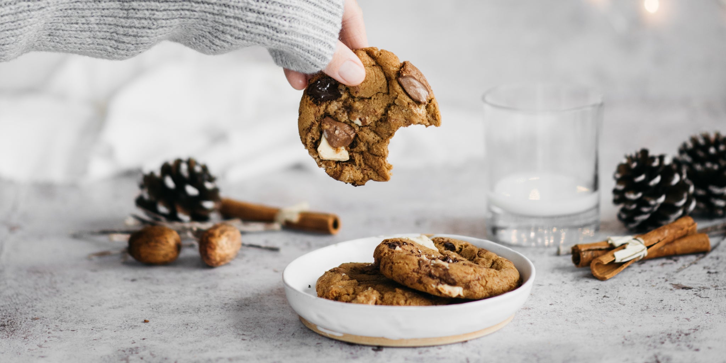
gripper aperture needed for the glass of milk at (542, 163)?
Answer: 8.1 centimeters
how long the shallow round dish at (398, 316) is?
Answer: 13.2 centimeters
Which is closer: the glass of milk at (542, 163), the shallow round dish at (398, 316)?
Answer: The shallow round dish
